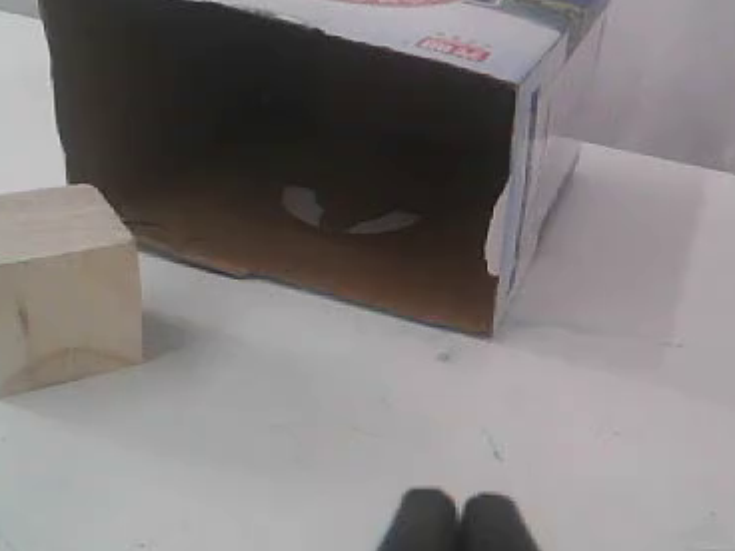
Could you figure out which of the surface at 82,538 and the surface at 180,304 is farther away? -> The surface at 180,304
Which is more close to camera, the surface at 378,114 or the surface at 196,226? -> The surface at 196,226
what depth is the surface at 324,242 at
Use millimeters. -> About 540 mm
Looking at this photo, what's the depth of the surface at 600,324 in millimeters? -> About 492 mm
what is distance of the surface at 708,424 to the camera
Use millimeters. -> About 427 mm
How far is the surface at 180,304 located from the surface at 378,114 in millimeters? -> About 245 mm
